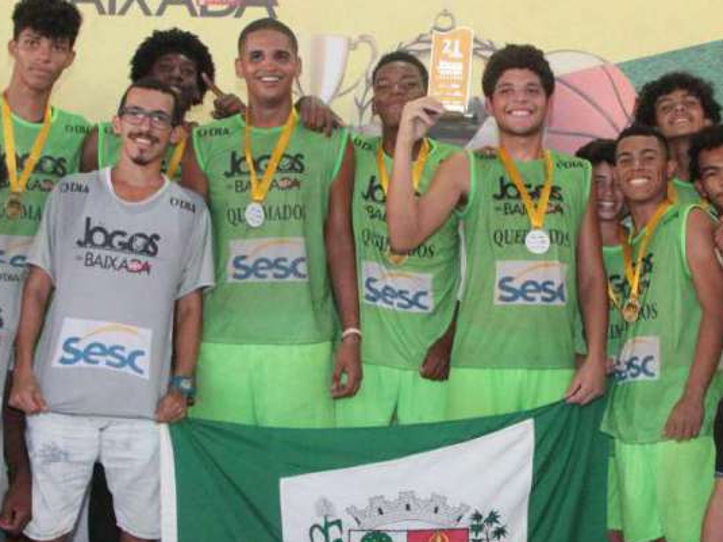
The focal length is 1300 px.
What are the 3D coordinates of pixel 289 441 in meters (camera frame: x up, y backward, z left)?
(-0.54, -4.21, 0.23)

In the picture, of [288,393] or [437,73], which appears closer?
[288,393]

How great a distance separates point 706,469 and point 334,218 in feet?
4.97

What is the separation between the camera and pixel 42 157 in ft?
15.3

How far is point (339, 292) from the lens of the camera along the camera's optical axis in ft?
14.7

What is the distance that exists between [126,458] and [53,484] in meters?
0.23

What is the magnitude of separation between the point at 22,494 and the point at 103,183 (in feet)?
3.24

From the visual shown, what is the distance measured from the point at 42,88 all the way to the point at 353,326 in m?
1.43

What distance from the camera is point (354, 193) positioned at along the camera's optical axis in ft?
15.9

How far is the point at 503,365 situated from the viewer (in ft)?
14.4

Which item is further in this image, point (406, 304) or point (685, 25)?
point (685, 25)

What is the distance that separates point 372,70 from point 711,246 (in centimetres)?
207

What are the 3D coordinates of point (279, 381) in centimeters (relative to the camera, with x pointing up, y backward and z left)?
(-37, -441, 27)

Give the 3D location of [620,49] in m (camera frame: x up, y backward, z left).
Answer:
(0.99, -5.74, -1.16)

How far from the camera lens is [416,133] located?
4.26m

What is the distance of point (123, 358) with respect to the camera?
4043 millimetres

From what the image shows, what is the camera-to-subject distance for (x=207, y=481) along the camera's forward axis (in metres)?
4.18

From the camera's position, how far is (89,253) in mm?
4086

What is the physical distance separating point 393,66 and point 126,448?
1.81 m

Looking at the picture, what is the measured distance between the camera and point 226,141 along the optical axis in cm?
460
